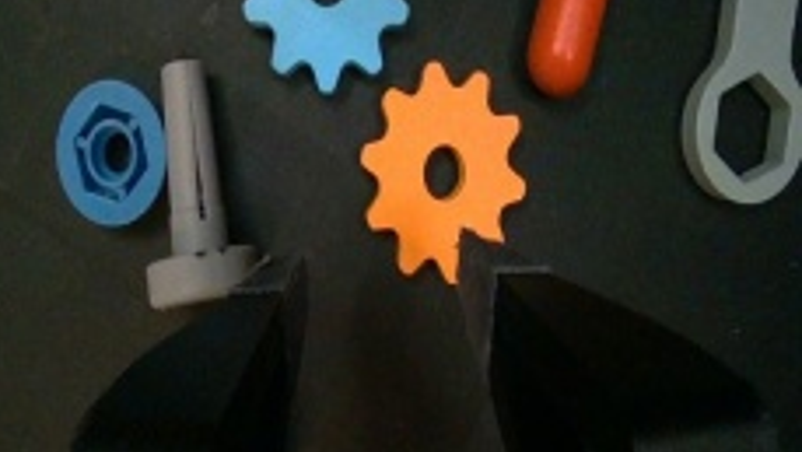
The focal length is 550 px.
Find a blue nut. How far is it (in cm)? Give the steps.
Location: (110, 148)
Endpoints: (57, 154), (162, 154)
Apparent size = 162 - 57 = 105 px
Actual size ~ 3.3 cm
Depth = focal length * actual size / apparent size = 550 * 3.3 / 105 = 17.3 cm
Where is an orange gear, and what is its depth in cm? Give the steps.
Location: (443, 113)
Endpoints: (362, 154), (522, 191)
Apparent size = sqrt((522 - 362)**2 + (191 - 154)**2) = 164 px
Actual size ~ 5.3 cm
Depth = focal length * actual size / apparent size = 550 * 5.3 / 164 = 17.8 cm
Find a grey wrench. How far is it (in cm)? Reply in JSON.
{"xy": [761, 1], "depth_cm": 17.8}
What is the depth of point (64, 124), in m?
0.170
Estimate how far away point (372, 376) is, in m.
0.188
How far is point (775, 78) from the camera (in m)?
0.178
